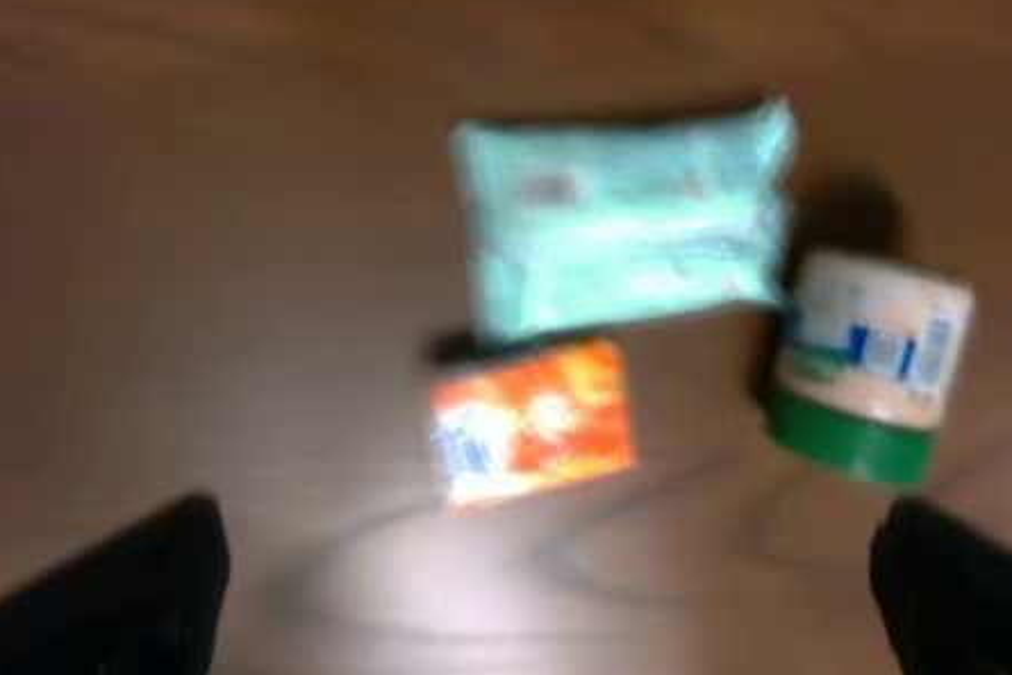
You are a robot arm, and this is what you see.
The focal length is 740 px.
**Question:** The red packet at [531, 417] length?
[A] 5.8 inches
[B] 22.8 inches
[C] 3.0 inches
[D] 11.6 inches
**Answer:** [C] 3.0 inches

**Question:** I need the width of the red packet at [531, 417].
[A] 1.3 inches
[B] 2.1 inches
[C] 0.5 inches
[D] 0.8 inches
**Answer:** [B] 2.1 inches

